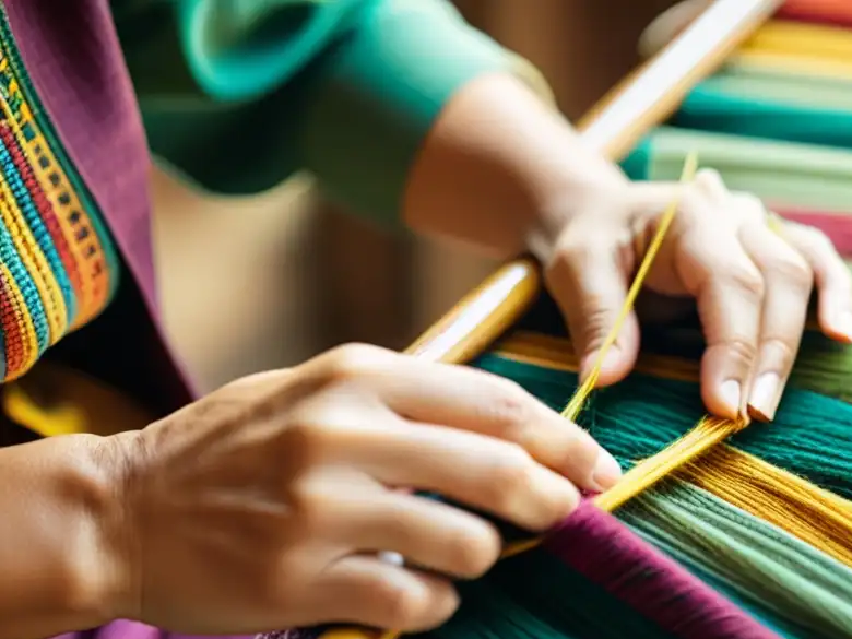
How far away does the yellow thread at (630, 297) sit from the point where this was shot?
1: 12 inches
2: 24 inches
2
